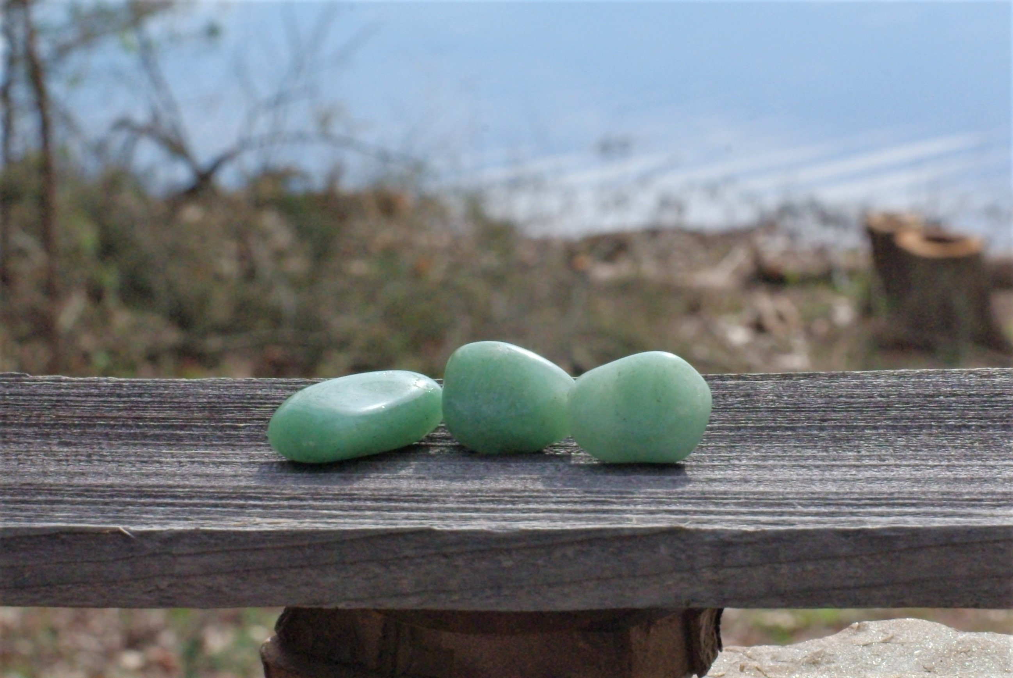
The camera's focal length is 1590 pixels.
Operator: Can you tell me which is farther away, the surface at (285, 539) or the tree trunk at (948, 292)?
Robot: the tree trunk at (948, 292)
Operator: what is distance of the surface at (28, 252) to the camera
Robot: approx. 13.9 ft
Operator: Tell me how far into the scene the surface at (1, 357) sits, measured from the camera.
Robot: approx. 13.1 ft
